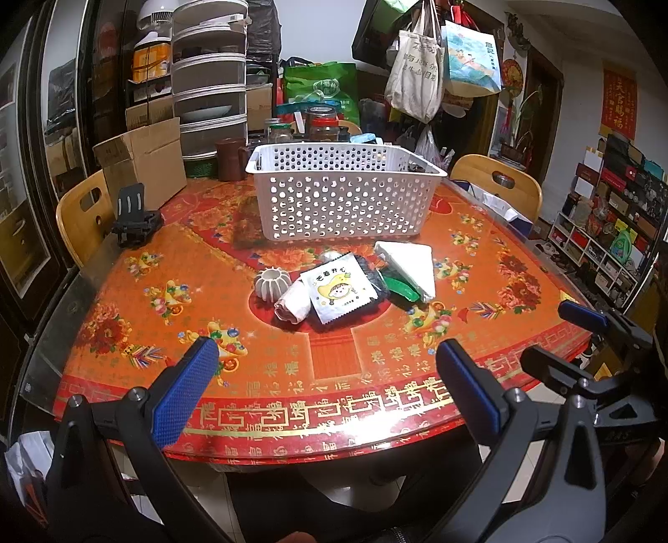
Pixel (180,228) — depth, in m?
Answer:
0.431 m, roughly.
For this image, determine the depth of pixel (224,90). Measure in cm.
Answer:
55.2 cm or so.
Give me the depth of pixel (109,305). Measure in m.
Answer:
That's 0.265 m.
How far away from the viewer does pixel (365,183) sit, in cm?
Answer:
It's about 34.3 cm away.
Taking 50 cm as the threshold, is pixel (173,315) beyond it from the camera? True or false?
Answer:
false
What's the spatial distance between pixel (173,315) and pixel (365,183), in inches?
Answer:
It's about 12.0 in.
